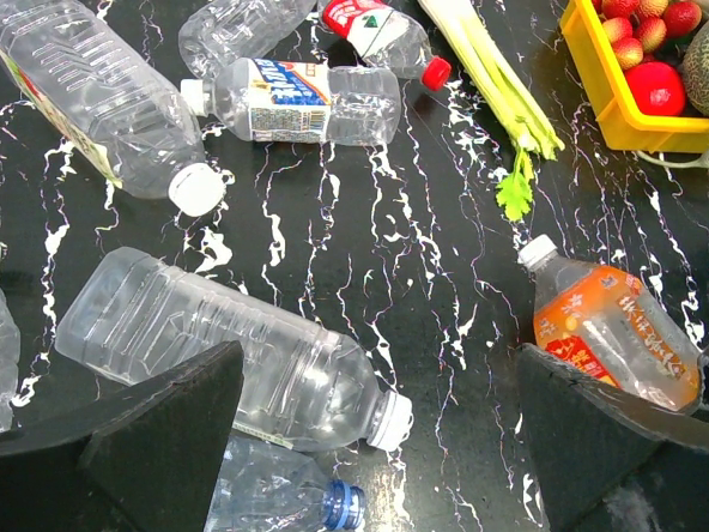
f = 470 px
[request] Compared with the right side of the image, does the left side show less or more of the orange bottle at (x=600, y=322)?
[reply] less
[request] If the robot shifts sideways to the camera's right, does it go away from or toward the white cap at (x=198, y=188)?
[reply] away from
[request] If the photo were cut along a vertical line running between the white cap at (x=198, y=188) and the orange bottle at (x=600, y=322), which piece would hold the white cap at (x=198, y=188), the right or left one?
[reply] left
